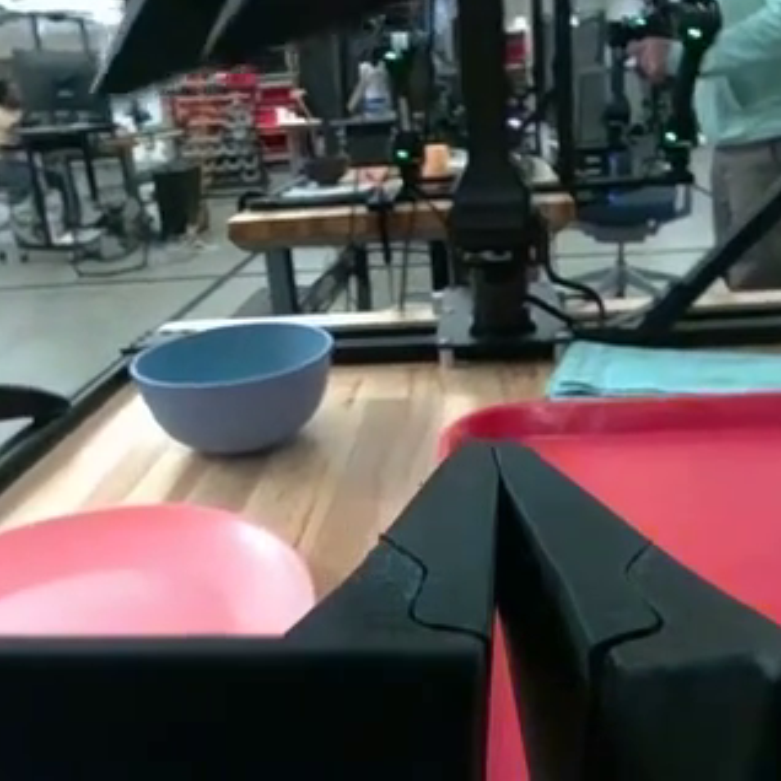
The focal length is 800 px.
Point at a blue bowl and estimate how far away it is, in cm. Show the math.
Pixel: (222, 399)
Edges: (138, 388), (325, 388)
Apparent size = 325 - 138 = 187 px
Physical size ≈ 13.5 cm
Depth = focal length · physical size / apparent size = 800 · 13.5 / 187 = 57.8 cm
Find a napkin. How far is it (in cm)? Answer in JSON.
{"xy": [605, 372], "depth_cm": 69.6}
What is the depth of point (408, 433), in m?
0.631
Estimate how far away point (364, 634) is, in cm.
5.8
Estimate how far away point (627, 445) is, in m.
0.575
